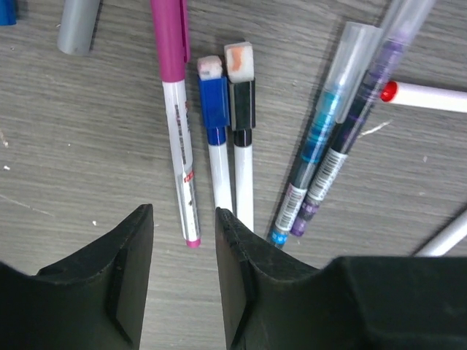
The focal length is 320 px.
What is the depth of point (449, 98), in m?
0.149
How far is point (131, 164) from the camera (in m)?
0.167
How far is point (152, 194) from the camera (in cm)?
17.8
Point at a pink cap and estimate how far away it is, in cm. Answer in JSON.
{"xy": [174, 72], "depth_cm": 13.3}
